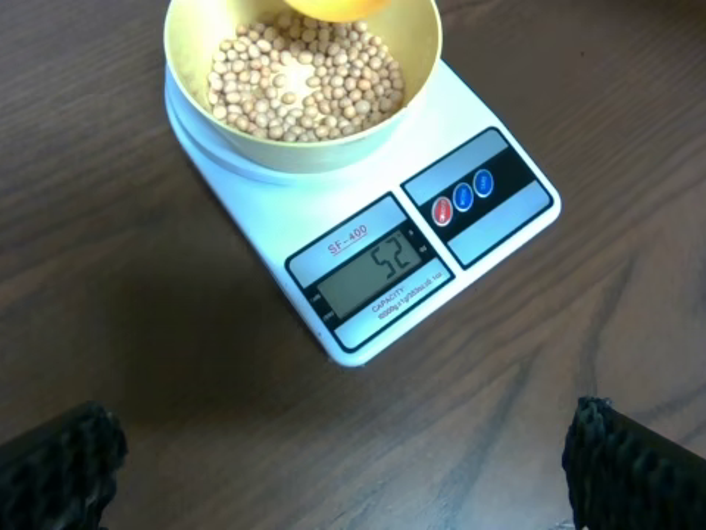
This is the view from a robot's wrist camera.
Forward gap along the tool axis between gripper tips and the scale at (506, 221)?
165 mm
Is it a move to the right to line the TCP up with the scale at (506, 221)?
Yes
